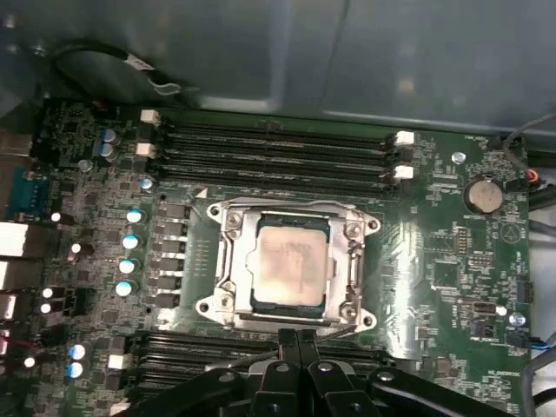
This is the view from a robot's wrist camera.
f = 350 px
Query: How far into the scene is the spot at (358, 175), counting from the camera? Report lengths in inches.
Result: 8.2
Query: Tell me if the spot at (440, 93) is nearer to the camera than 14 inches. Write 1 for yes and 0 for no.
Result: 1
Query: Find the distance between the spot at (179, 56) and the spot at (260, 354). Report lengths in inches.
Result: 6.3
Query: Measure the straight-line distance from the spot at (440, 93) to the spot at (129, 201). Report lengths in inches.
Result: 7.2
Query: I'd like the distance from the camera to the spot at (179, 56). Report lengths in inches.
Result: 6.7
